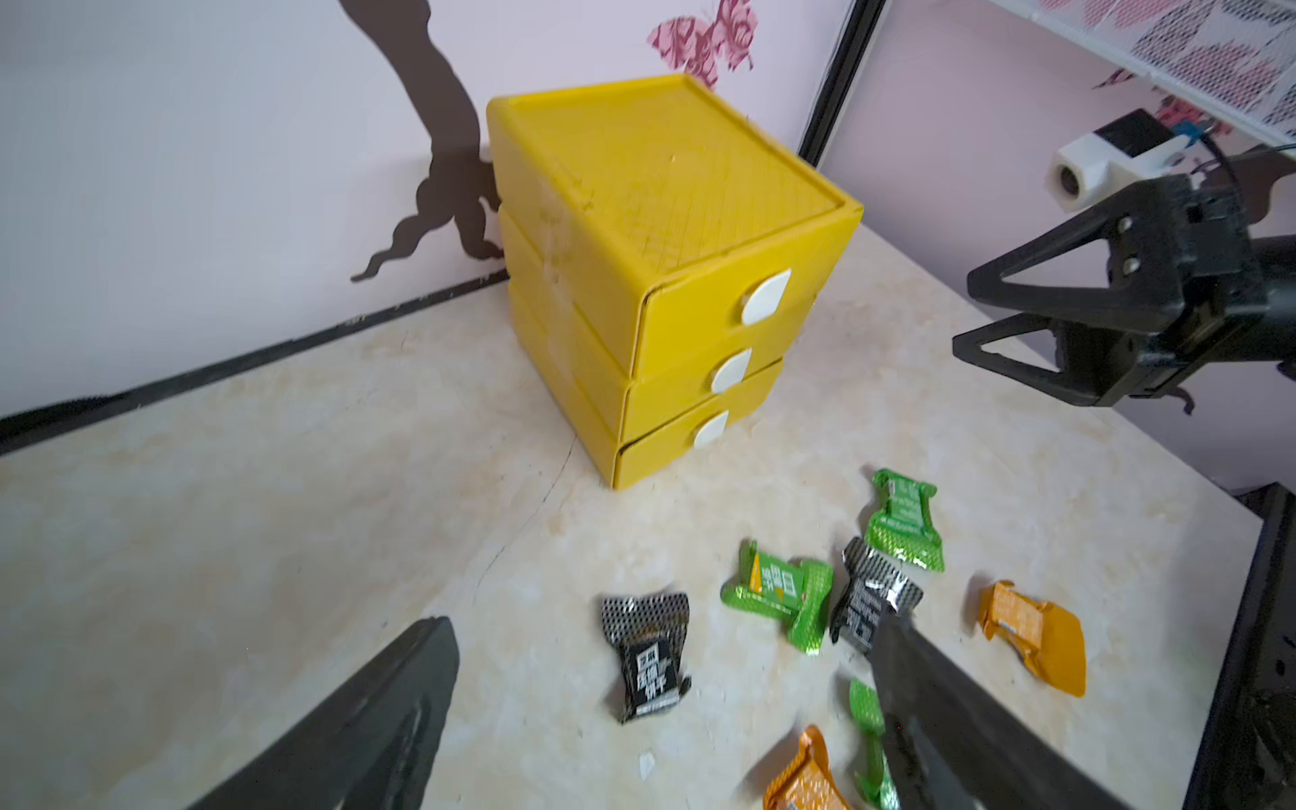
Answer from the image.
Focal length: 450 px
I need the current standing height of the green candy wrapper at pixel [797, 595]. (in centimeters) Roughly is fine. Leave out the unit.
2

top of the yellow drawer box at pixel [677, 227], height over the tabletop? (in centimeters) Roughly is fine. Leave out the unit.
22

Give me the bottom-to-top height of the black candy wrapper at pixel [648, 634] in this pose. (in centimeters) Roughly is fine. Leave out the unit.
2

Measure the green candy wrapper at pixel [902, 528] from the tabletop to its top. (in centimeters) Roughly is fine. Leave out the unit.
2

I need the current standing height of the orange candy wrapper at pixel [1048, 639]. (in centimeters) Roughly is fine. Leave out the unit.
2

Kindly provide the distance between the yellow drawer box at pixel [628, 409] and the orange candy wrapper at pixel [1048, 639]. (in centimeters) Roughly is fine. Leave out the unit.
39

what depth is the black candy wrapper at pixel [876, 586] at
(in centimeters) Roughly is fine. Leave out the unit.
38

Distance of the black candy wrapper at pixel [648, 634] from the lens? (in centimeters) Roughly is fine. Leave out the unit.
33

